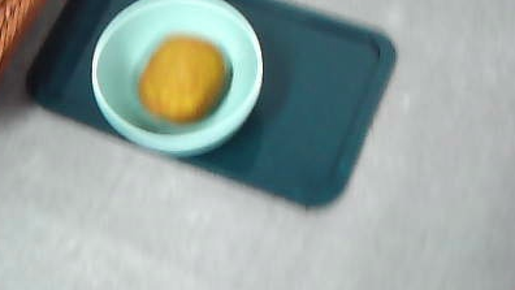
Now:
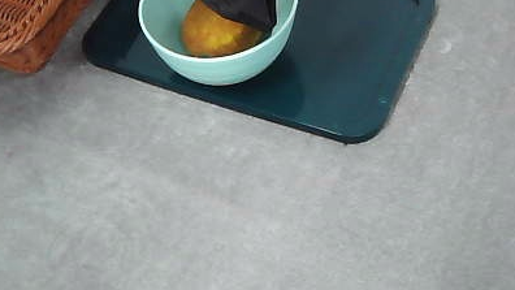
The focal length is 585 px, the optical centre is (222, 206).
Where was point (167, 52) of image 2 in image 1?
[125, 124]
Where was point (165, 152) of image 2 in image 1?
[127, 216]
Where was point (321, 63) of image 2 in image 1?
[283, 116]
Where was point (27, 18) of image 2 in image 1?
out of view
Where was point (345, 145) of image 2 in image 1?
[306, 210]
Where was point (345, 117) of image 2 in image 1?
[307, 181]
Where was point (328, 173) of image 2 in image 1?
[291, 242]
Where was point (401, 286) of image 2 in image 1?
out of view
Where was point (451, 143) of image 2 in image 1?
[407, 211]
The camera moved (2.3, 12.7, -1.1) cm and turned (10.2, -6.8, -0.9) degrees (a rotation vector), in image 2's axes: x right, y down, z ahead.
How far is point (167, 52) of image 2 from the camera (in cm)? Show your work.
Same point in image 1: (125, 124)
Lens distortion: small
Without the rotation = (125, 124) rotated by (-10.2, 6.8, 0.9) degrees = (196, 228)
Disparity in y = 228 − 52 = 176 px
Pixels from centre = 228 − 206 = 22 px
Depth = (focal length × move down − pixels from centre × move ahead) ÷ disparity = (585 × 12.7 − 22 × (-1.1)) ÷ 176 = (7429.5 − (-24.2)) ÷ 176 = 7453.7 ÷ 176 = 42.4 cm
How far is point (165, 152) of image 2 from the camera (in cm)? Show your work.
Same point in image 1: (127, 216)
Lens distortion: small
Without the rotation = (127, 216) rotated by (-10.2, 6.8, 0.9) degrees = (195, 320)
Disparity in y = 320 − 152 = 168 px
Pixels from centre = 320 − 206 = 114 px
Depth = (focal length × move down − pixels from centre × move ahead) ÷ disparity = (585 × 12.7 − 114 × (-1.1)) ÷ 168 = (7429.5 − (-125.4)) ÷ 168 = 7554.9 ÷ 168 = 45.0 cm
